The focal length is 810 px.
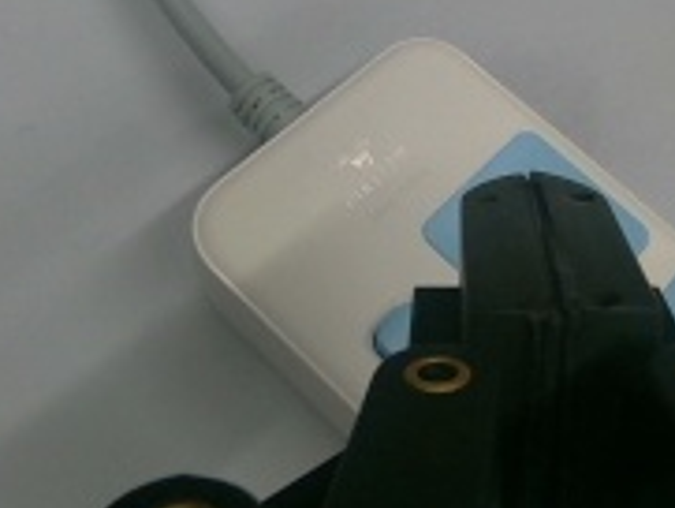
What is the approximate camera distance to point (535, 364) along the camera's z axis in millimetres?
79

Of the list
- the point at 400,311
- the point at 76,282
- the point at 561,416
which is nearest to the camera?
the point at 561,416

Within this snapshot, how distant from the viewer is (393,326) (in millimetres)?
144

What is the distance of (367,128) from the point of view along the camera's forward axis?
0.159m

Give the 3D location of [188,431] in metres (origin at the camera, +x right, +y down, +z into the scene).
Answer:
(-0.028, 0.034, 0.165)

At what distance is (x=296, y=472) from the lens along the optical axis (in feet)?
0.533

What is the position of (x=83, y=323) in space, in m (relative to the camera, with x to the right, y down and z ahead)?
(-0.050, 0.013, 0.172)

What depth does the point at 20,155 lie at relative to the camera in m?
0.185

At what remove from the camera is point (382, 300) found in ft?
0.481

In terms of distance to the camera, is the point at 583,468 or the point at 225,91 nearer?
the point at 583,468

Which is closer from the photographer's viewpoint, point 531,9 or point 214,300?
point 214,300

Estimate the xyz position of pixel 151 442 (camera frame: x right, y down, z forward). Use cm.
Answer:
(-3.5, 3.6, 16.4)

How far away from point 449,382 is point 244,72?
122 millimetres

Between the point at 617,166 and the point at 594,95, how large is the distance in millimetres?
21

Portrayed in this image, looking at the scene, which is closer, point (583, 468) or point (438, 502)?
point (438, 502)

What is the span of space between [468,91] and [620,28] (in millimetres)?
73

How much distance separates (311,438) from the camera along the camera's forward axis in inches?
6.50

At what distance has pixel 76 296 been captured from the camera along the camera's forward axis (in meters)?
0.174

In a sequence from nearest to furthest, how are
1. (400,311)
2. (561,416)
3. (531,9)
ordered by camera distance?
(561,416) → (400,311) → (531,9)

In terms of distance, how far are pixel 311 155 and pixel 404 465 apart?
10.1cm

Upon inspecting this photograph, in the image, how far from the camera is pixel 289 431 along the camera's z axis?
166 millimetres

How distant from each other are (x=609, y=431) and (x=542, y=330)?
13 mm

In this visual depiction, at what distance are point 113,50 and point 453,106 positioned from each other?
0.085 m
